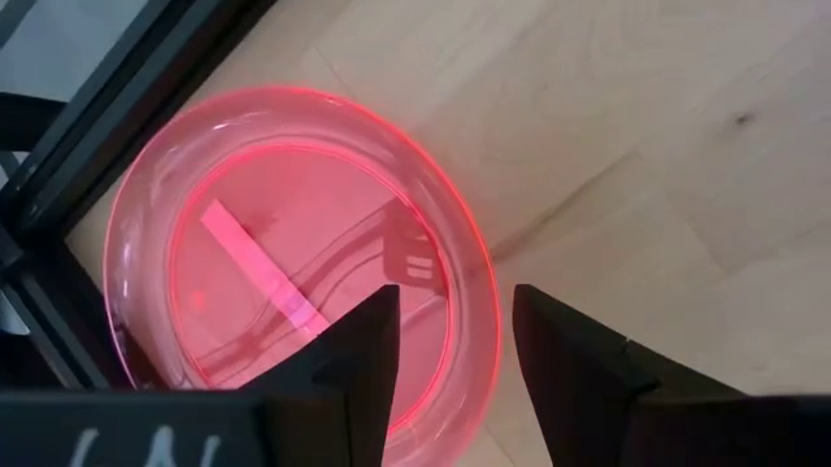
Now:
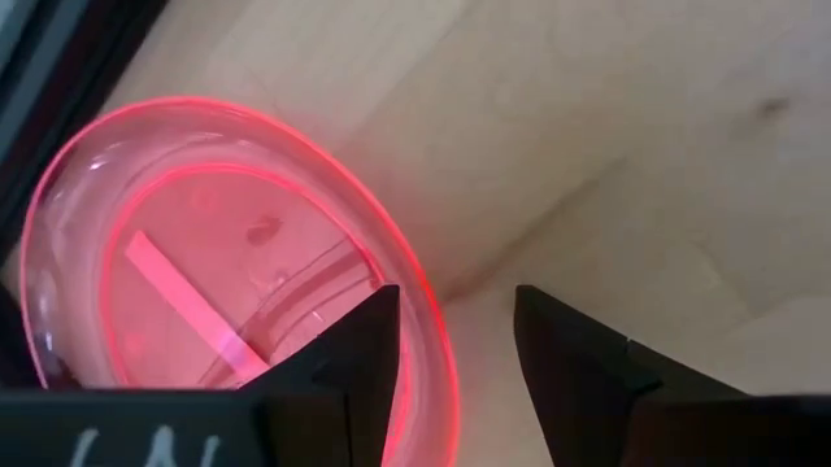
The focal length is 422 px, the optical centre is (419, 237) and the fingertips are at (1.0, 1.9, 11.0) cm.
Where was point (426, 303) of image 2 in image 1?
[479, 259]
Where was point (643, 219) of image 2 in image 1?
[647, 200]
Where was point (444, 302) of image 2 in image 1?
[489, 262]
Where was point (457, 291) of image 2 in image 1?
[500, 253]
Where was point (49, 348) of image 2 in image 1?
[125, 295]
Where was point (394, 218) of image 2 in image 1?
[452, 190]
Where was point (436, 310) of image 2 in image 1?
[489, 264]
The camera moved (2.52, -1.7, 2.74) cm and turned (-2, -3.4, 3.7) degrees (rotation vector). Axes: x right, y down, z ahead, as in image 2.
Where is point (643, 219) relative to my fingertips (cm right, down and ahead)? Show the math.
Match in image 1: (647, 200)
Lens distortion: small
With the camera's turn undone = (647, 200) rotated by (2, 3.4, -3.7) degrees = (678, 167)
Shift in y = 167 − 219 = -52 px
Pixels from centre = 167 − 237 = -70 px
Depth = (focal length × move down − pixels from centre × move ahead) / shift = (422 × (-1.7) − (-70) × 2.74) / (-52) = (-717.4 − (-191.8)) / (-52) = -525.6 / (-52) = 10.1 cm
Right of the camera = (x − centre x) × depth / focal length = (643 − 419) × 10.1 / 422 = 5.4 cm
Down from the camera = (y − centre y) × depth / focal length = (219 − 237) × 10.1 / 422 = -0.4 cm
From the fingertips = (right, down, depth) − fingertips = (5.4, -0.4, 10.1) − (1.0, 1.9, 11.0) = (4.4, -2.3, -0.9) cm
Between the fingers? no
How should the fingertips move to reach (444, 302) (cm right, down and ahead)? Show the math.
Match in image 1: (489, 262)
Lens distortion: small
With the camera's turn undone = (489, 262) rotated by (2, 3.4, -3.7) degrees = (516, 242)
Shift in x = 516 − 444 = 72 px
Pixels from centre = 516 − 419 = 97 px
Depth = (focal length × move right − pixels from centre × move ahead) / shift = (422 × 2.52 − 97 × 2.74) / 72 = (1063.44 − 265.78) / 72 = 797.66 / 72 = 11.1 cm
Right of the camera = (x − centre x) × depth / focal length = (444 − 419) × 11.1 / 422 = 0.7 cm
Down from the camera = (y − centre y) × depth / focal length = (302 − 237) × 11.1 / 422 = 1.7 cm
From the fingertips = (right, down, depth) − fingertips = (0.7, 1.7, 11.1) − (1.0, 1.9, 11.0) = (-0.3, -0.2, 0.1) cm
Between the fingers? yes
